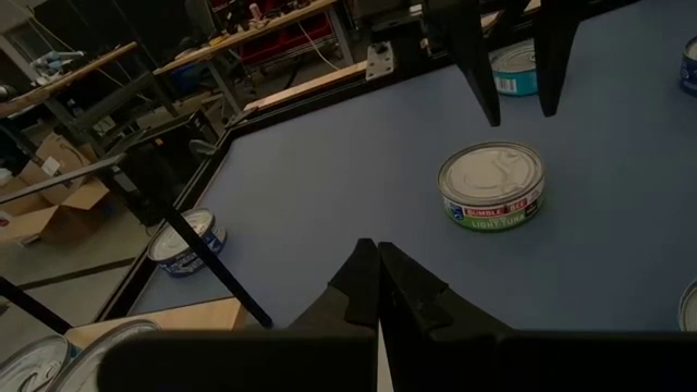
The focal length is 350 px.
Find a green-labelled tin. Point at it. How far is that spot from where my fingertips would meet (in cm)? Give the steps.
Where the fingertips would meet: pixel (383, 260), depth ≈ 11.0 cm
Green-labelled tin: pixel (491, 186), depth ≈ 28.9 cm
Ahead = object depth - fingertip depth = 28.9 - 11.0 = 17.9 cm
Right of the fingertips ≈ 10.6 cm
Down from the fingertips ≈ -2.9 cm
Total distance = √(ahead² + right² + down²) = √(17.9² + 10.6² + (-2.9)²) = 21.0 cm
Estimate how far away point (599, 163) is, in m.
0.304
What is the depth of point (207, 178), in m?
0.581
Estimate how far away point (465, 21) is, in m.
0.208
